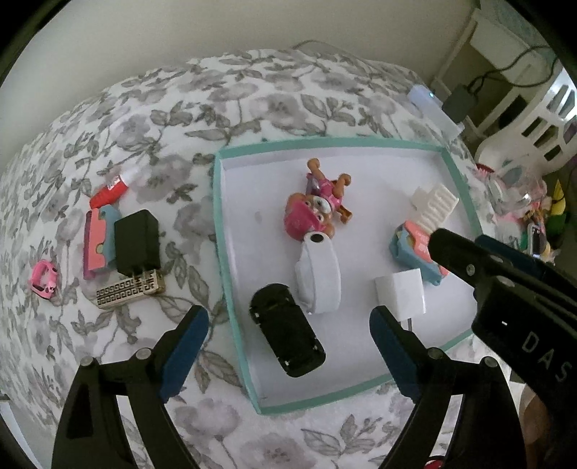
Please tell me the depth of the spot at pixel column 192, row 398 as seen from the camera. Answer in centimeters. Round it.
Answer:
around 16 centimeters
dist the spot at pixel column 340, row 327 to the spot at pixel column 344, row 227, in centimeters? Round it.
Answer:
around 9 centimeters
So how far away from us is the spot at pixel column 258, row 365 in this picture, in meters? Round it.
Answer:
around 0.17 meters
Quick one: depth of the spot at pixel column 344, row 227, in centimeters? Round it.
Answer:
around 21 centimeters
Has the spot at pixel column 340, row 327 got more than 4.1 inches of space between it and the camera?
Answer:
yes
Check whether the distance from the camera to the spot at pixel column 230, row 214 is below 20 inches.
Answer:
yes
